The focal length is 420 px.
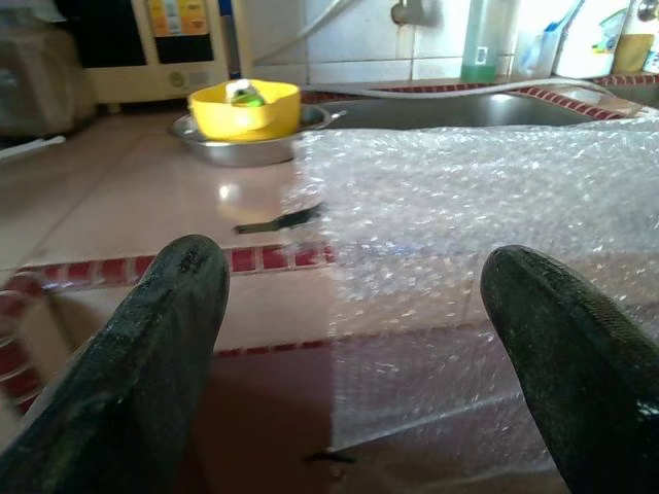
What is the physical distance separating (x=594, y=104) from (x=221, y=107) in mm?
524

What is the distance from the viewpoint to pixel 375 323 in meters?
0.278

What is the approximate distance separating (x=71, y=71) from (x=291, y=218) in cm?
38.8

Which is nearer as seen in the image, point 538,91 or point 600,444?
point 600,444

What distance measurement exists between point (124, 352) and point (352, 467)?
0.465 meters

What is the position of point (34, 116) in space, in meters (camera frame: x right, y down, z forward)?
(-0.326, -0.139, 0.454)

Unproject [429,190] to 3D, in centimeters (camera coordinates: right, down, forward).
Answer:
(6.7, -3.7, 28.8)

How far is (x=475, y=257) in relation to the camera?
0.257 metres

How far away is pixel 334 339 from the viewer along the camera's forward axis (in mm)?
284

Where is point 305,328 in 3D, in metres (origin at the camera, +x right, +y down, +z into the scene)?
(-0.019, 0.058, 0.288)

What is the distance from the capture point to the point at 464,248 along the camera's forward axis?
0.257 m

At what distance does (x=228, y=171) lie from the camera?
0.380m

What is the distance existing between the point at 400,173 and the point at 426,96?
439 mm

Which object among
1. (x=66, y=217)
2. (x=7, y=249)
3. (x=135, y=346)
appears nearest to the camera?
(x=135, y=346)

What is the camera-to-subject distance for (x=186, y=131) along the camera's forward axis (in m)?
0.408

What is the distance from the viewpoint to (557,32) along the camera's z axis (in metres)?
0.698

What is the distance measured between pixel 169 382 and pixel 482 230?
9.11 inches

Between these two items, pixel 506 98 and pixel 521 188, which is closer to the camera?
pixel 521 188

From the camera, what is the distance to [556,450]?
0.242 ft

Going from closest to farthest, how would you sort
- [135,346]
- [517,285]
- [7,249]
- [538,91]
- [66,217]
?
[135,346] → [517,285] → [7,249] → [66,217] → [538,91]

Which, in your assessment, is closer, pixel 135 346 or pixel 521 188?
pixel 135 346

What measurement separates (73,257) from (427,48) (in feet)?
2.261

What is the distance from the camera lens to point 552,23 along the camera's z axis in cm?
69.2
